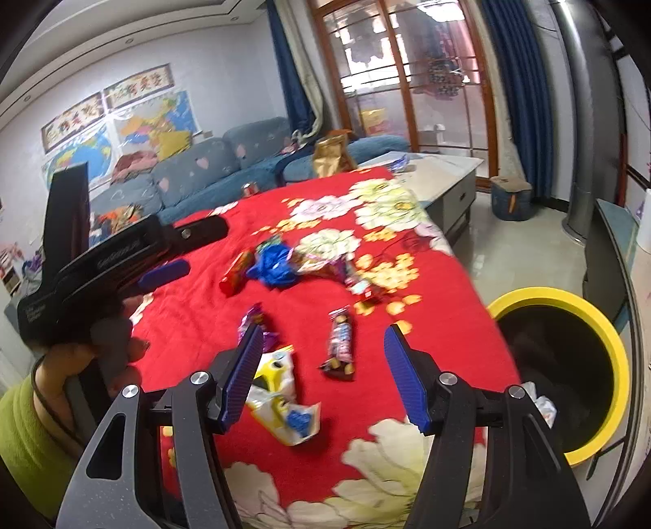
How far off is the pouch @ (x=281, y=399) from whoever took this picture, in cm? Leave out the unit.
Answer: 17.0
what is distance of the candy bar wrapper @ (x=340, y=344) to the camera
Measure in cm. Leave out the unit.
Answer: 21.9
Estimate depth: the low cabinet @ (x=440, y=179). Measure in cm. Leave out the unit.
Answer: 98.9
The spot at pixel (x=241, y=177): more than 300 cm from the lens or not? (yes/no)
Answer: no
